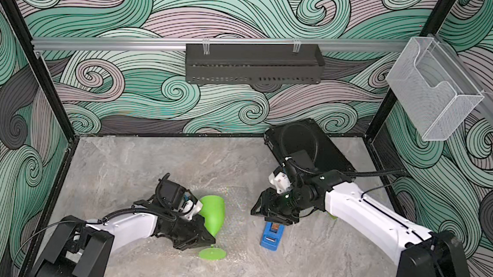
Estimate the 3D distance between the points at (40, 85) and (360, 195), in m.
1.029
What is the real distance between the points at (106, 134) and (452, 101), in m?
1.121
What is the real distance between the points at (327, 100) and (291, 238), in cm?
54.3
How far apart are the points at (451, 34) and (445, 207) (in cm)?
48.5
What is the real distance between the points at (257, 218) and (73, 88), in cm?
78.2
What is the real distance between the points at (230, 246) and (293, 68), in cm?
57.9
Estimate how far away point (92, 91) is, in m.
1.134
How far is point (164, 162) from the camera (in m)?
1.170
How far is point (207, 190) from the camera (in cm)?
107.9
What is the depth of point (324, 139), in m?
1.167
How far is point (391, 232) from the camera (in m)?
0.495
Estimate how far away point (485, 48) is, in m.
0.770
